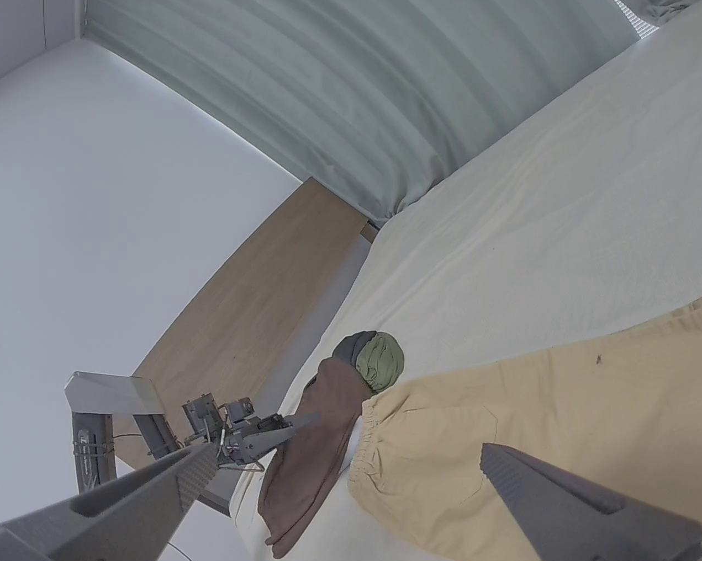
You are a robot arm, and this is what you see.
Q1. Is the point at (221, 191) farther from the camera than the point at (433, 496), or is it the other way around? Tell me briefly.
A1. The point at (221, 191) sits farther back.

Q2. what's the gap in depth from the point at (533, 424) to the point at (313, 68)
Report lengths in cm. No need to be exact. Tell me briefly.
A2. Close to 84 cm.

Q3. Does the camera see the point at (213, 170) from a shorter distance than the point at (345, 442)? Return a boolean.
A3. false

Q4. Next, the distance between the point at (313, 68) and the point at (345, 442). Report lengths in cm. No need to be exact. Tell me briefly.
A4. Just about 137 cm.

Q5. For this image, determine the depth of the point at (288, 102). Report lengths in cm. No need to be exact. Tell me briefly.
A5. I'd estimate 124 cm.

